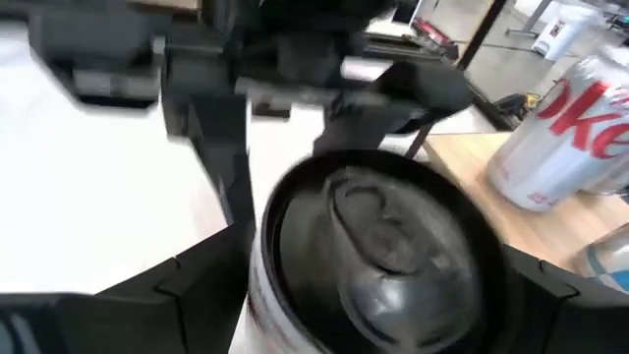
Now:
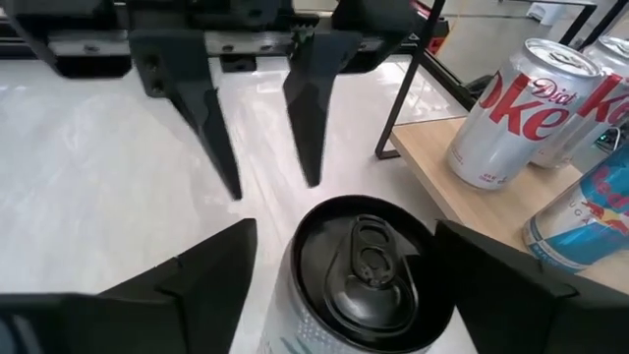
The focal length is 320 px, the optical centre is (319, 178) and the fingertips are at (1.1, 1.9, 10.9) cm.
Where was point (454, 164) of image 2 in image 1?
[497, 181]
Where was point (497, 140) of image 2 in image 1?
[555, 156]
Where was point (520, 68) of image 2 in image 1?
[595, 76]
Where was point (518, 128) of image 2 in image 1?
[584, 143]
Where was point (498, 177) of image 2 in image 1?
[549, 198]
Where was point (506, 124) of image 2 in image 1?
[570, 138]
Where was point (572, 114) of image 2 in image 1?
out of view
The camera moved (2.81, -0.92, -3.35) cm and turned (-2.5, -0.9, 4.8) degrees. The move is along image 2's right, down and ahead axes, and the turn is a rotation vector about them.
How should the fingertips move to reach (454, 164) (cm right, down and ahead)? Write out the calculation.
Same point in image 1: (497, 181)
Lens distortion: small
With the camera's turn undone = (497, 181) rotated by (2.5, 0.9, -4.8) degrees = (503, 152)
Shift in x = 503 - 454 = 49 px
Pixels from centre = 503 - 319 = 184 px
Depth = (focal length · move right - pixels from centre · move ahead) / shift = (320 · 2.81 - 184 · (-3.35)) / 49 = (899.2 - (-616.4)) / 49 = 1515.6 / 49 = 30.9 cm
Right of the camera = (x - centre x) · depth / focal length = (454 - 319) · 30.9 / 320 = 13.0 cm
Down from the camera = (y - centre y) · depth / focal length = (164 - 178) · 30.9 / 320 = -1.4 cm
Offset = (right, down, depth) - fingertips = (13.0, -1.4, 30.9) - (1.1, 1.9, 10.9) = (11.9, -3.3, 20.0) cm
Between the fingers? no
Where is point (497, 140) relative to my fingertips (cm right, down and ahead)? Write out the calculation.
Same point in image 1: (555, 156)
Lens distortion: small
With the camera's turn undone = (555, 156) rotated by (2.5, 0.9, -4.8) degrees = (561, 121)
Shift in x = 561 - 497 = 64 px
Pixels from centre = 561 - 319 = 242 px
Depth = (focal length · move right - pixels from centre · move ahead) / shift = (320 · 2.81 - 242 · (-3.35)) / 64 = (899.2 - (-810.7)) / 64 = 1709.9 / 64 = 26.7 cm
Right of the camera ≈ 15.1 cm
Down from the camera ≈ -3.3 cm
Offset = (right, down, depth) - fingertips = (15.1, -3.3, 26.7) - (1.1, 1.9, 10.9) = (14.0, -5.2, 15.8) cm
Between the fingers? no
